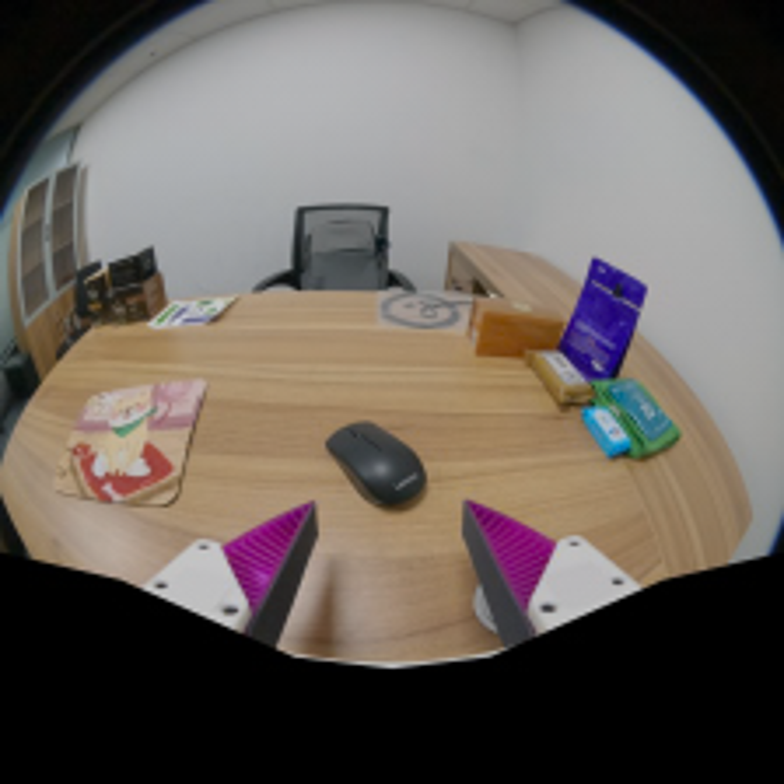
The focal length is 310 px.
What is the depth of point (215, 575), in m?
0.07
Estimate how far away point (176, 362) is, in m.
0.41
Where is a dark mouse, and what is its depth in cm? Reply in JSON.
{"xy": [386, 470], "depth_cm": 25.9}
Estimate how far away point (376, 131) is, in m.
1.19
